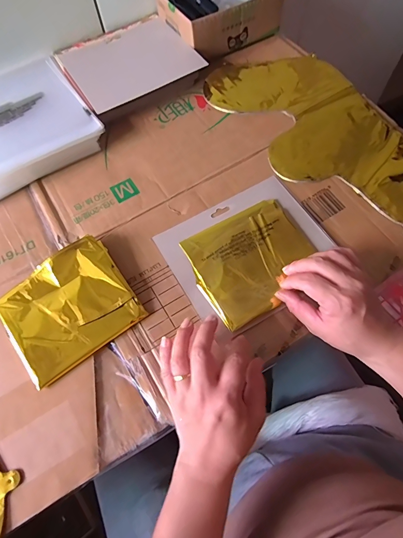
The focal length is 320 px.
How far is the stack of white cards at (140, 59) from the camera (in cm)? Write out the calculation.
Opposite edges: (77, 89), (180, 37)
Actual size ≈ 19.4 cm
Size in pixels = √((180 − 77)² + (89 − 37)²) = 115 px
Depth = focal length × actual size ÷ size in pixels = 320 × 19.4 ÷ 115 = 54.0 cm
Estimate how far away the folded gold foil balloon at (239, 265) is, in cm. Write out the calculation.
Opposite edges: (200, 291), (302, 231)
Actual size ≈ 14.8 cm
Size in pixels = √((302 − 200)² + (291 − 231)²) = 118 px
Depth = focal length × actual size ÷ size in pixels = 320 × 14.8 ÷ 118 = 40.1 cm
